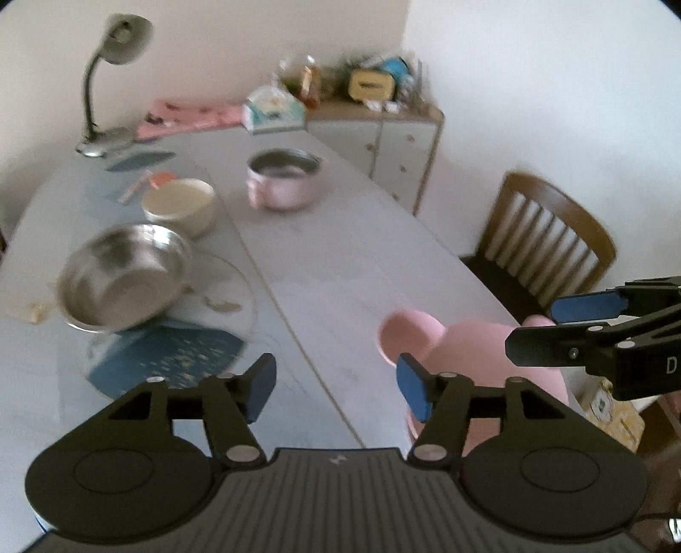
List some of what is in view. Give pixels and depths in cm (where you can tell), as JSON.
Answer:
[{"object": "blue mat", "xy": [170, 357], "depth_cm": 31.4}, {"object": "pink pot", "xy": [282, 181], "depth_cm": 47.6}, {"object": "lamp", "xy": [127, 41]}, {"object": "table", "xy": [332, 256], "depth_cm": 46.9}, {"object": "cream bowl", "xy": [178, 206]}, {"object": "wooden chair", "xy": [548, 243], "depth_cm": 90.0}]

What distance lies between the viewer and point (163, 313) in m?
0.352

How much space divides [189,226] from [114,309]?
161 millimetres

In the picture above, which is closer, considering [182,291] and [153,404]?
[153,404]

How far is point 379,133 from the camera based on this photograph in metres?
1.046

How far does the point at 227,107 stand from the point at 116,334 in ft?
3.012

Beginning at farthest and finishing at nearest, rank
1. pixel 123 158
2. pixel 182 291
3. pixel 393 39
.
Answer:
1. pixel 393 39
2. pixel 123 158
3. pixel 182 291

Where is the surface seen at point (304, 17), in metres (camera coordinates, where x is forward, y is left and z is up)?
(0.890, 0.121, 1.008)

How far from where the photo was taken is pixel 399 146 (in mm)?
1134

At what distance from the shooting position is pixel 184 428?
26.1 centimetres

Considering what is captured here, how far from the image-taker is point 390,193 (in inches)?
50.86

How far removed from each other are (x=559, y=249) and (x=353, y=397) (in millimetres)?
942

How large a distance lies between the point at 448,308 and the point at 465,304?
3.2 cm

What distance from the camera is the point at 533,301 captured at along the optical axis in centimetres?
95.4

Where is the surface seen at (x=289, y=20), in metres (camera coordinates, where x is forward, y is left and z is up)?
(0.874, 0.176, 0.977)

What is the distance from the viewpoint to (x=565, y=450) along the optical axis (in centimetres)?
5.0

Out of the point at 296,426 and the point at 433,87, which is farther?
the point at 433,87

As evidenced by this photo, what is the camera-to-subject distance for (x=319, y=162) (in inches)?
20.97
